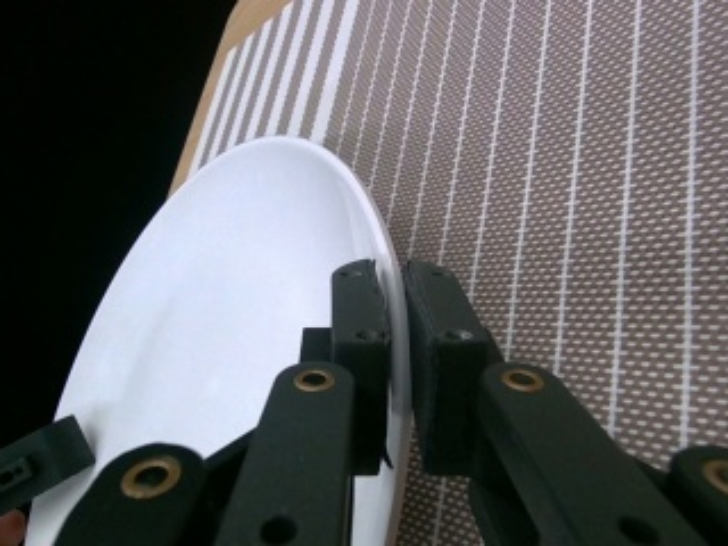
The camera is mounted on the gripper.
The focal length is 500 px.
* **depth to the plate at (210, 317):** 21.3 cm
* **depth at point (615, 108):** 12.5 cm
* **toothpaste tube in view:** No
